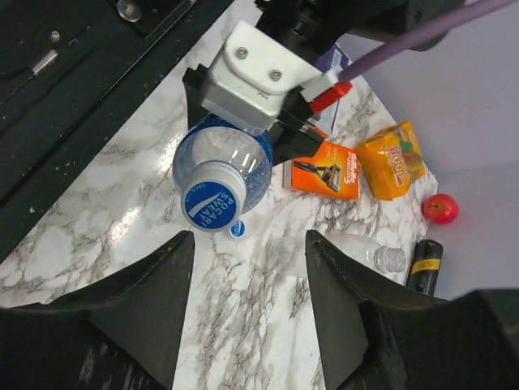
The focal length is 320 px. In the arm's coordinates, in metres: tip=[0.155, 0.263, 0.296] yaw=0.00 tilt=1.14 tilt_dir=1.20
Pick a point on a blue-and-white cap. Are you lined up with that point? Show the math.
Blue-and-white cap: at (212, 205)
Where the gripper would land if lowered vertically: (106, 241)
Error right in the image ≈ -0.014 m, ignoring height (the point only appears right of the landing spot because of the viewpoint)
Error up in the image ≈ 0.015 m
Image right, in the arm's axes = (cos(yaw), sin(yaw)) = (cos(0.00), sin(0.00)) = (1.000, 0.000)
Image up, in the arm's axes = (-sin(yaw), cos(yaw)) = (0.000, 1.000)
Move = error right * image right + error up * image up = -0.014 * (1.000, 0.000) + 0.015 * (0.000, 1.000) = (-0.014, 0.015) m
New position = tip + move = (0.155, 0.263) + (-0.014, 0.015) = (0.141, 0.278) m
Length of the move = sqrt((-0.014)^2 + 0.015^2) = 0.021 m
Lined up (within 0.02 m)? 0.021 >= 0.02, so no
